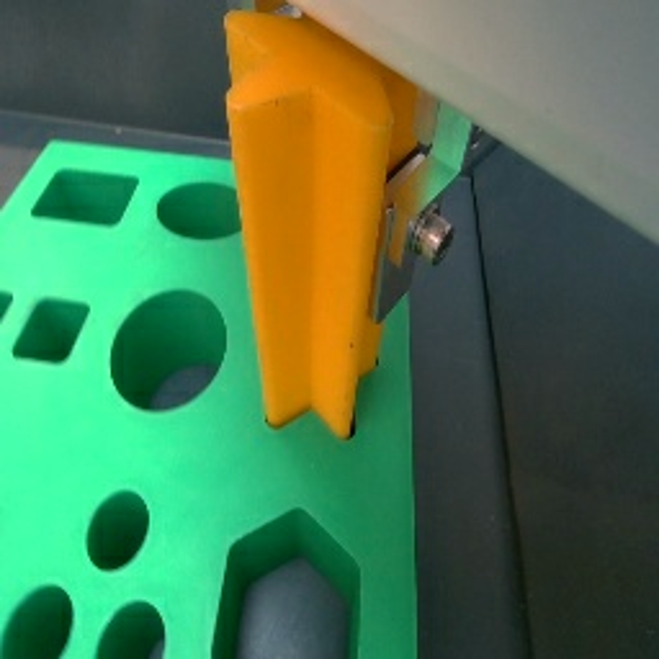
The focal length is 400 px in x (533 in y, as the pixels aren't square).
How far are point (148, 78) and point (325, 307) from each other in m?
0.284

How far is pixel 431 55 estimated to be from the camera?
6.7cm

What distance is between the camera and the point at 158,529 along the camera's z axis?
0.461 feet

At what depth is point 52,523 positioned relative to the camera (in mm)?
140

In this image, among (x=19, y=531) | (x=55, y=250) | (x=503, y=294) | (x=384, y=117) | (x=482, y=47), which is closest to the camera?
(x=482, y=47)

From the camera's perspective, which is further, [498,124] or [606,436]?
[606,436]

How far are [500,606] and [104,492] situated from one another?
0.173 m

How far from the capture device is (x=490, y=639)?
17.6 centimetres

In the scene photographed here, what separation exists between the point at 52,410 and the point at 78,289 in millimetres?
54

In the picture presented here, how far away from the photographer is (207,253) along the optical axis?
0.696 ft

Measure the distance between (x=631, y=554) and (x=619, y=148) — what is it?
15.2 centimetres

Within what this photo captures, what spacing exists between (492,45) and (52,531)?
0.167 meters

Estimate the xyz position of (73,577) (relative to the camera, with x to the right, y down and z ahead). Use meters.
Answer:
(-0.083, 0.062, 0.133)

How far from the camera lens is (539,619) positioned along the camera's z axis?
0.170 m

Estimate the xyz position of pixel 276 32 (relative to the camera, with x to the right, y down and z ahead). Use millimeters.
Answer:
(-11, -54, 97)

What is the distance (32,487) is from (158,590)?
0.191ft

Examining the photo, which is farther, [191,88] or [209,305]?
[191,88]

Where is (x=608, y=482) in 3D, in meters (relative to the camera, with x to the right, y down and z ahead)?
(0.123, 0.049, 0.170)

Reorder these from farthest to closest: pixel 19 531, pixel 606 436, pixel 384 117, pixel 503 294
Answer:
pixel 503 294
pixel 606 436
pixel 19 531
pixel 384 117

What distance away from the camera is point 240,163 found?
3.68 inches

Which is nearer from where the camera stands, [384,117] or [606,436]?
[384,117]

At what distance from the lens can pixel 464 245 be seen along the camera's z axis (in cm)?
29.1

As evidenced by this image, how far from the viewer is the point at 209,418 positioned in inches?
6.38
